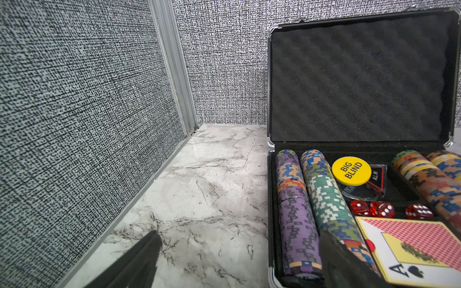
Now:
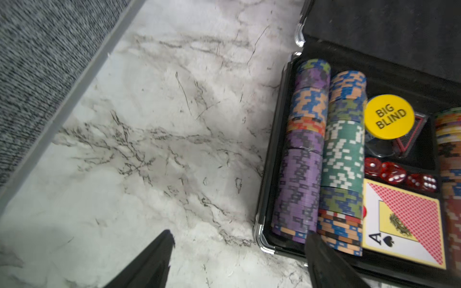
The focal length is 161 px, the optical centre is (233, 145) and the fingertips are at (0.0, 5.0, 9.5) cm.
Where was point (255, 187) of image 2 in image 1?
[266, 250]
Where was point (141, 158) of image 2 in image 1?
[167, 242]
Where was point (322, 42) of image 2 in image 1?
[286, 142]
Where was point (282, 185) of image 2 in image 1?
[282, 230]
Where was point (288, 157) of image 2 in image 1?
[282, 208]
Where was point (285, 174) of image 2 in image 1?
[282, 221]
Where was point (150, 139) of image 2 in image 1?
[176, 226]
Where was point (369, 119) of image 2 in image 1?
[338, 175]
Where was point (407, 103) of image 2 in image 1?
[359, 158]
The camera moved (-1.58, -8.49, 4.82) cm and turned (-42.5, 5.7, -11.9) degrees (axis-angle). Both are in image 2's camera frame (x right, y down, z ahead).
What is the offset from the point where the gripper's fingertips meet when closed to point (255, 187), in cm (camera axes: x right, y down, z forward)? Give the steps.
Same point in image 1: (266, 250)
Lens distortion: small
Without the rotation = (266, 250) rotated by (42.5, -5.7, 11.9) degrees = (238, 121)
Shift in y = 121 - 187 = -66 px
Pixels from centre = 121 - 145 = -24 px
Depth = (focal length × move down - pixels from centre × move ahead) / shift = (161 × (-8.49) - (-24) × 4.82) / (-66) = (-1366.89 - (-115.68)) / (-66) = -1251.21 / (-66) = 19.0 cm
Right of the camera ≈ 2.6 cm
Down from the camera ≈ 4.6 cm
From the fingertips = (right, down, depth) - fingertips = (2.6, 4.6, 19.0) - (0.0, 5.0, 9.5) = (2.6, -0.4, 9.5) cm
Is that point where the fingertips would close? no
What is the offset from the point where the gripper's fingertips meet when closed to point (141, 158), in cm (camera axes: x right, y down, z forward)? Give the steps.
Same point in image 1: (167, 242)
Lens distortion: small, but non-square pixels can throw off triangulation
Depth ≈ 17.4 cm
Right of the camera = (x - centre x) × depth / focal length = (141 - 233) × 17.4 / 161 = -9.9 cm
Down from the camera = (y - centre y) × depth / focal length = (158 - 145) × 17.4 / 161 = 1.4 cm
From the fingertips = (right, down, depth) - fingertips = (-9.9, 1.4, 17.4) - (0.0, 5.0, 9.5) = (-9.9, -3.6, 7.9) cm
Is that point where the fingertips would close? no
